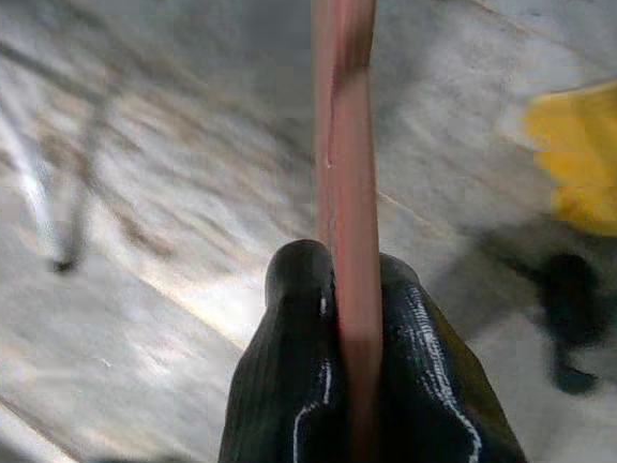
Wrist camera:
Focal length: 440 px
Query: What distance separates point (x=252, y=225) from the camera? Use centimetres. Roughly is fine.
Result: 66cm.
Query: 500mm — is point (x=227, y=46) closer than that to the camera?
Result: no
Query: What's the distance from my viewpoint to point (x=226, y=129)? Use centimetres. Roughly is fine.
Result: Approximately 67cm.
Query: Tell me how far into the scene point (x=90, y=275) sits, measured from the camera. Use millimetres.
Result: It's 686mm away.
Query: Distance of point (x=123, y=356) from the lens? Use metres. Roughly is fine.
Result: Approximately 0.68m.
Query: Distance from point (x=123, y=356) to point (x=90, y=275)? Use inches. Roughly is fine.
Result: I get 5in.
